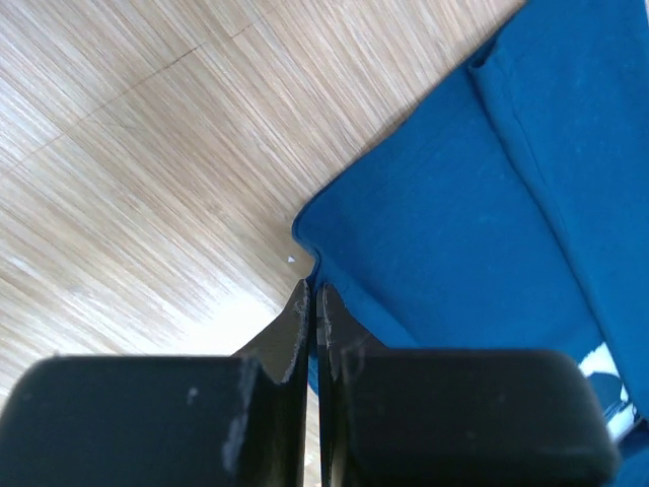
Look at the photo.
> Which is at less depth: the spot at (554, 391) or the spot at (49, 18)?
the spot at (554, 391)
> Range to the spot at (452, 15)?
approximately 20.0 cm
> hey which is further back, the spot at (624, 359) or the spot at (70, 319)
the spot at (624, 359)
> How far back from the lens is the spot at (457, 203)?
approximately 23.3 cm
> What is the direct line distance between the spot at (554, 391) and the spot at (457, 203)?
approximately 21.1 cm
> How far does the camera sit from the spot at (547, 277)?
approximately 27.9 cm
> How far off is the spot at (547, 277) from the spot at (70, 319)?
approximately 29.0 cm
